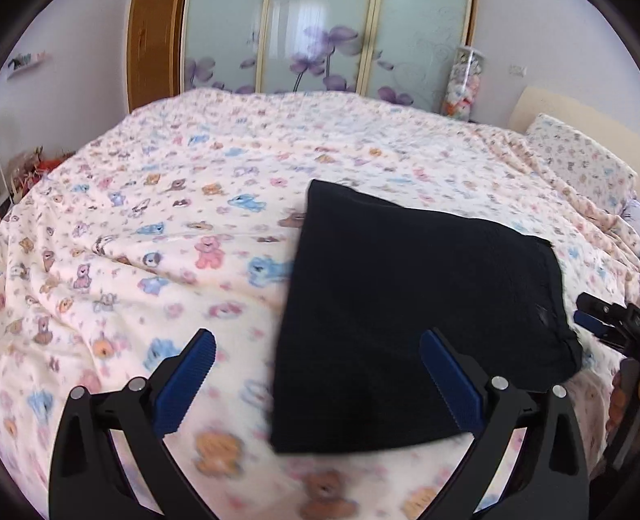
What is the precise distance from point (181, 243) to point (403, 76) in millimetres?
2232

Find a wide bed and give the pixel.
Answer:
(165,224)

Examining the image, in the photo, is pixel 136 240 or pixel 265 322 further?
pixel 136 240

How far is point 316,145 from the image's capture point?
477 mm

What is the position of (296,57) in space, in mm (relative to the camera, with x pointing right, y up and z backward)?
(-185, 1640, -1513)

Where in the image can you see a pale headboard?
(563, 111)

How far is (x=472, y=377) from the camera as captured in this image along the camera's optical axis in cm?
6.8

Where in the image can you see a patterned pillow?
(580,163)

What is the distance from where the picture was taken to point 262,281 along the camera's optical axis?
215 millimetres

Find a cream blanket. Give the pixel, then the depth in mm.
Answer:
(360, 151), 473 mm

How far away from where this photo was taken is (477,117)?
1465 millimetres

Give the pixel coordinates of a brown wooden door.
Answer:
(155, 50)

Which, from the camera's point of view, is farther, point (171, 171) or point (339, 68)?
point (339, 68)

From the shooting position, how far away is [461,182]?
0.448 metres

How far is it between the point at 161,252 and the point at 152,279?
0.110ft

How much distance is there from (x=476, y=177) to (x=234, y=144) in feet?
1.827

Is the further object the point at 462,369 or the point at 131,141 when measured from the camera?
the point at 131,141

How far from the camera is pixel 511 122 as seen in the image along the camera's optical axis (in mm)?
1017

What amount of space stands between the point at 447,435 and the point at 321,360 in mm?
110

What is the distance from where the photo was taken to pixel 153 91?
1720mm

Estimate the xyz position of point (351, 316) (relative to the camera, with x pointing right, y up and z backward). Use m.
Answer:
(0.025, -0.044, -0.188)

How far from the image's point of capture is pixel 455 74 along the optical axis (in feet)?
4.505
